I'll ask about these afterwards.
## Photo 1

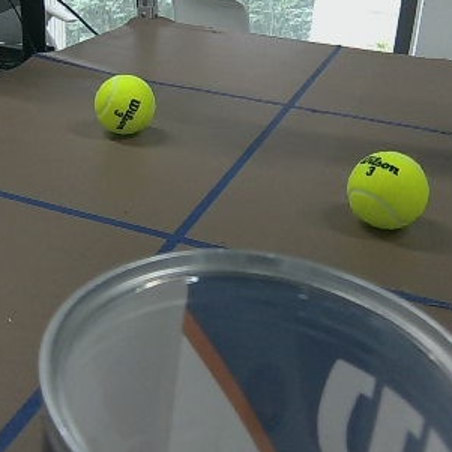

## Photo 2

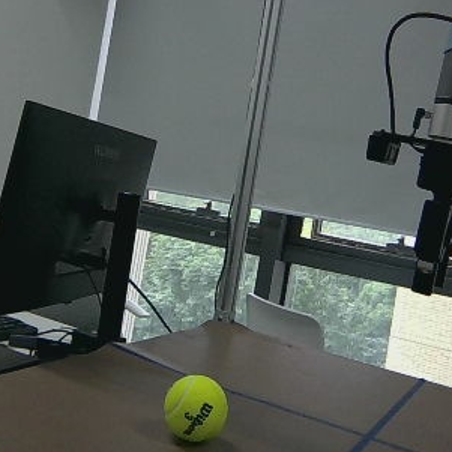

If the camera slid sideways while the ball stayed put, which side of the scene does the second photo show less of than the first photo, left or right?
Left.
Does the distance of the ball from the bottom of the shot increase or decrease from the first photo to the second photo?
Decrease.
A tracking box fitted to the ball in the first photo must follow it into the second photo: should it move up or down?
Down.
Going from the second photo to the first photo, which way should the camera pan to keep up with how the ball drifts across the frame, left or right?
Right.
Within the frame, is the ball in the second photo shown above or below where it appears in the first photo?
Below.
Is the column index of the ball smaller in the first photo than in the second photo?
No.
